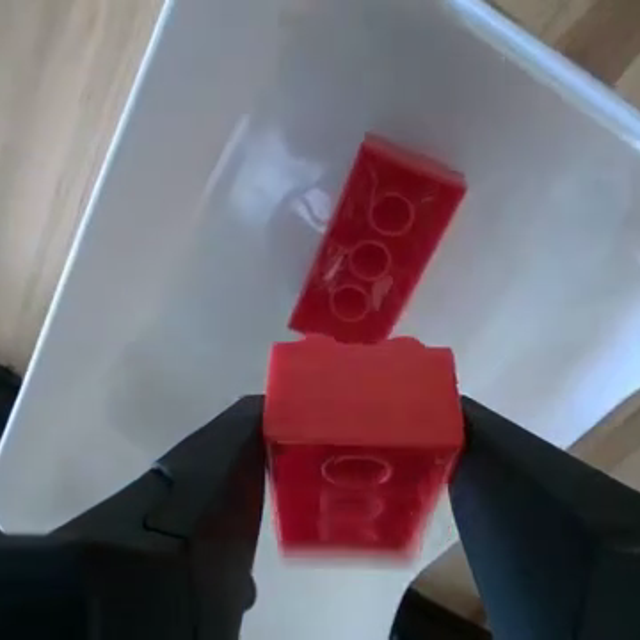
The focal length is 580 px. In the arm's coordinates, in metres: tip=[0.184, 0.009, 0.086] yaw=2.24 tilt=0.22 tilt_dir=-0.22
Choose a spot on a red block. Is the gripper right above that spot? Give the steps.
Red block: at (363, 418)
Where the gripper would land: (363, 425)
Offset right in the image ≈ 0.001 m
Offset up in the image ≈ 0.012 m
Image right, in the arm's axes = (cos(yaw), sin(yaw)) = (cos(2.24), sin(2.24)) = (-0.620, 0.784)
Image up, in the arm's axes = (-sin(yaw), cos(yaw)) = (-0.784, -0.620)
Move = offset right × image right + offset up × image up = 0.001 × (-0.620, 0.784) + 0.012 × (-0.784, -0.620) = (-0.010, -0.007) m
Target = tip + move = (0.184, 0.009) + (-0.010, -0.007) = (0.174, 0.002) m
Distance to move = √((-0.010)² + (-0.007)²) = 0.012 m
Lined up (within 0.02 m)? 0.012 < 0.02, so yes
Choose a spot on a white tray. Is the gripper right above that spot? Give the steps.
White tray: at (623, 276)
Where the gripper would land: (363, 425)
Offset right in the image ≈ 0.075 m
Offset up in the image ≈ -0.006 m (measured in the arm's xy plane; from this camera angle, the point appears above the landing spot)
Image right, in the arm's axes = (cos(yaw), sin(yaw)) = (cos(2.24), sin(2.24)) = (-0.620, 0.784)
Image up, in the arm's axes = (-sin(yaw), cos(yaw)) = (-0.784, -0.620)
Move = offset right × image right + offset up × image up = 0.075 × (-0.620, 0.784) + (-0.006) × (-0.784, -0.620) = (-0.042, 0.063) m
Target = tip + move = (0.184, 0.009) + (-0.042, 0.063) = (0.142, 0.072) m
Distance to move = √((-0.042)² + 0.063²) = 0.076 m
Lined up (within 0.02 m)? 0.076 ≥ 0.02, so no
